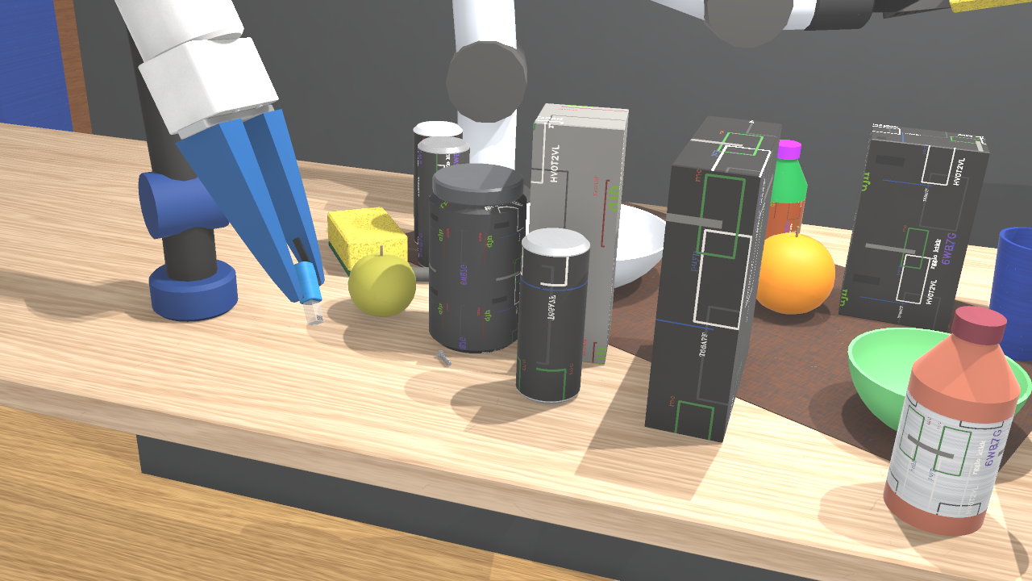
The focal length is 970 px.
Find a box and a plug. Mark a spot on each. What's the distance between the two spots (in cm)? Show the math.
Box: pixel (710, 274), depth ≈ 68.4 cm
Plug: pixel (310, 293), depth ≈ 65.2 cm
Offset across the image ≈ 27.7 cm
Depth offset = 68.4 - 65.2 = 3.2 cm
Straight-line distance = sqrt(offset across the image^2 + depth offset^2) = sqrt(27.7^2 + 3.2^2) = 27.9 cm
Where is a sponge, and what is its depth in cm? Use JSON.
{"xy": [364, 235], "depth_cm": 99.8}
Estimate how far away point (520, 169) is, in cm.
158.6
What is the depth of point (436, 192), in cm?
81.1
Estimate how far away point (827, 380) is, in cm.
82.8
